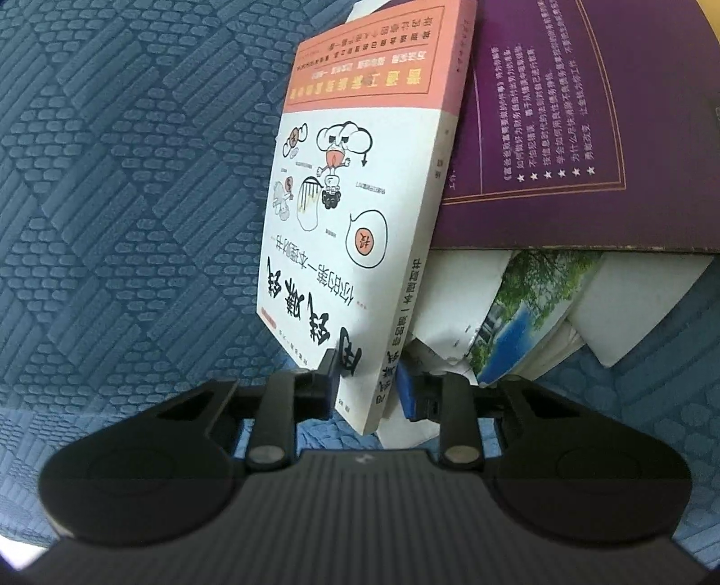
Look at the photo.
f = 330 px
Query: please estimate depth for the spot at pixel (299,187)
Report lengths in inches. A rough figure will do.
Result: 7 in
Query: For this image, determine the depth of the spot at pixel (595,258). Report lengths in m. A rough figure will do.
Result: 0.09 m
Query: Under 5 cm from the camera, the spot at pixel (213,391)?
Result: no
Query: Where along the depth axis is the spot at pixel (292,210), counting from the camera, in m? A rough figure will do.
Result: 0.18 m
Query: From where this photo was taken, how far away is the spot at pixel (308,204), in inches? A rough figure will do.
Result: 7 in
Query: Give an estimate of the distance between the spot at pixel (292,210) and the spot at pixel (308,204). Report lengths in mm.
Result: 17 mm
